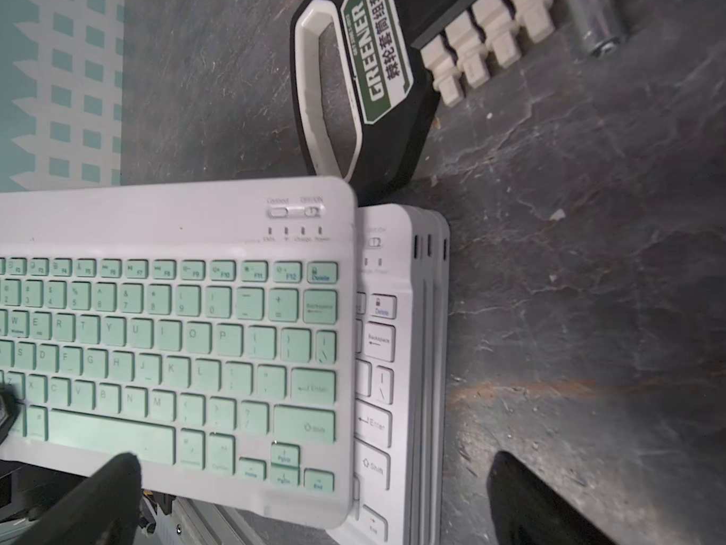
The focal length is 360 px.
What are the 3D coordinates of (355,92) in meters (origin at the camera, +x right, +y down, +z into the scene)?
(-0.005, -0.088, 0.192)

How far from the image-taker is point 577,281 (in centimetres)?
13.8

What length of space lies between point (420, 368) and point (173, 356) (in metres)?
0.120

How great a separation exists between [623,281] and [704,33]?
70 millimetres

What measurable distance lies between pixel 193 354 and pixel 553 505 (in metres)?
0.151

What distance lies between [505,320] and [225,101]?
0.987 feet

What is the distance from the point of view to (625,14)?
5.16 inches

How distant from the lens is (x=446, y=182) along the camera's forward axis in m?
0.172

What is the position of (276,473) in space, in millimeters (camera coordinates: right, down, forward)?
(-40, 85, 157)

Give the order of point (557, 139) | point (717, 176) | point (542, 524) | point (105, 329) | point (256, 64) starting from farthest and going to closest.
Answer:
point (256, 64) → point (105, 329) → point (557, 139) → point (717, 176) → point (542, 524)

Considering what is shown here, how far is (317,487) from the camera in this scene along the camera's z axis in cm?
15.4

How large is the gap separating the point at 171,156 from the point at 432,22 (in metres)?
0.367

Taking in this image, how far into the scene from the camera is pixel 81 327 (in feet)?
0.584

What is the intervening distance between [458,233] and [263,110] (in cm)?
19.4

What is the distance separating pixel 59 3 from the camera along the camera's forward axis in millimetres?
584

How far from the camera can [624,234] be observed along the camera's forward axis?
13.0 centimetres

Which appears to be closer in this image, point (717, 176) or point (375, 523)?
point (717, 176)

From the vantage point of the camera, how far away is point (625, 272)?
0.426 feet

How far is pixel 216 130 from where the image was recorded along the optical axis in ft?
1.094

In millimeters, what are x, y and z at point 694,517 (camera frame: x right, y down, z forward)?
(95, 67, 117)

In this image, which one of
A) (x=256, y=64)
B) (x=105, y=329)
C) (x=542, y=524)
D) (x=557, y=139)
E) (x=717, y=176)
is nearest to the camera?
(x=542, y=524)

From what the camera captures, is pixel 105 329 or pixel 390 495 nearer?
pixel 390 495

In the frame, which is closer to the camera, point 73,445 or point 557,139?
point 557,139
